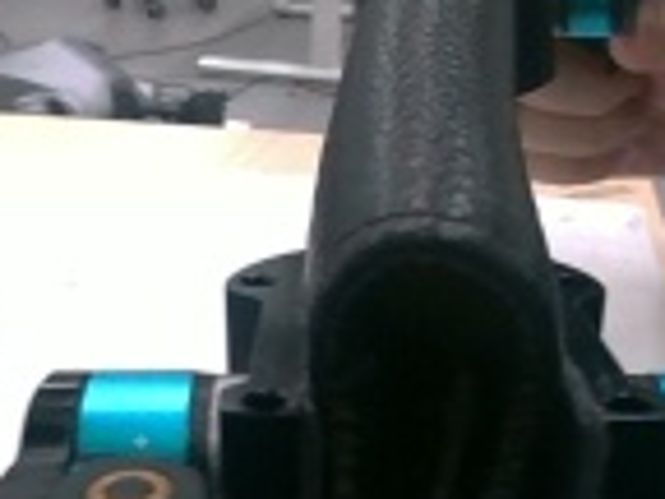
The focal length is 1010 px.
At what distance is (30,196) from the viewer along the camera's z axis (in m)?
0.501

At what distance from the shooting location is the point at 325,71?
275.9cm

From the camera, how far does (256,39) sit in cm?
316.8

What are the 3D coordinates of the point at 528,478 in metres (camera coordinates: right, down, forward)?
(0.015, 0.018, 0.078)

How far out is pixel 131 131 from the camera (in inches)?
24.85

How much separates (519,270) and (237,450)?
0.026 m

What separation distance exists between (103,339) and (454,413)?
0.319 metres

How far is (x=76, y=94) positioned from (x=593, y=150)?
70.96 inches

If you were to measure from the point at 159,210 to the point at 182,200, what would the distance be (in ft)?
0.052

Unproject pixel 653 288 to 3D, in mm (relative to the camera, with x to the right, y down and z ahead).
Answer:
(135, 17, 426)

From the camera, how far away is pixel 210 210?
489 millimetres

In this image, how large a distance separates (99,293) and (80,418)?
1.096 ft

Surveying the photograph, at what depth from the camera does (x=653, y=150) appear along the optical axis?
334mm

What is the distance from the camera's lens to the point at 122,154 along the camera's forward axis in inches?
23.42

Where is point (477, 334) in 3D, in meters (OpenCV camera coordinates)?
(0.011, 0.006, 0.075)

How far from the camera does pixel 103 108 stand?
203.4cm

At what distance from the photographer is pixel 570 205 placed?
50.1 centimetres
